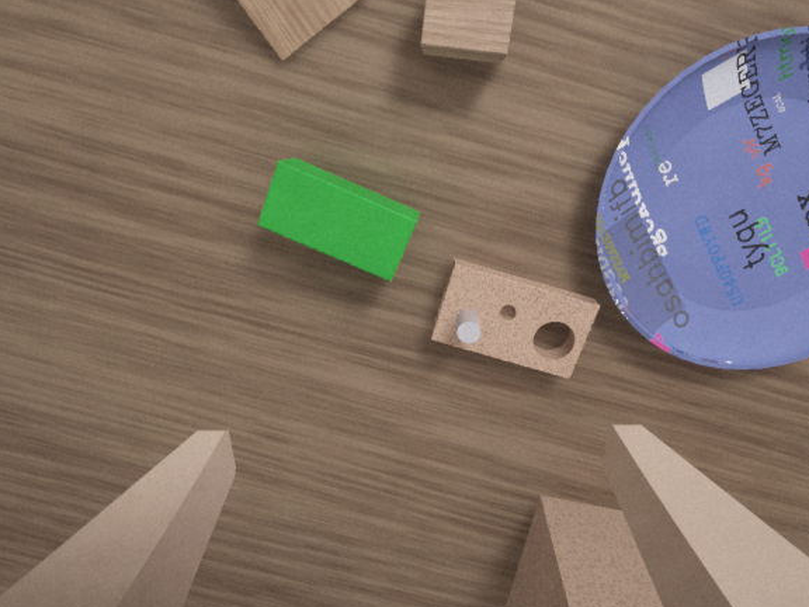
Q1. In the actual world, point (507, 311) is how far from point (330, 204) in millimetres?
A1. 116

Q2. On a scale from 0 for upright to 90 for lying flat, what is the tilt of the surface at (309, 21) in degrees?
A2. 75

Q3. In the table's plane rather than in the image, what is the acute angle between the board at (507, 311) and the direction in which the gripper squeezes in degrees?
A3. 17

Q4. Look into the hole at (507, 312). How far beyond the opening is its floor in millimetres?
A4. 6

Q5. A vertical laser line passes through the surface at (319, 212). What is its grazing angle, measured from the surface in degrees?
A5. 90

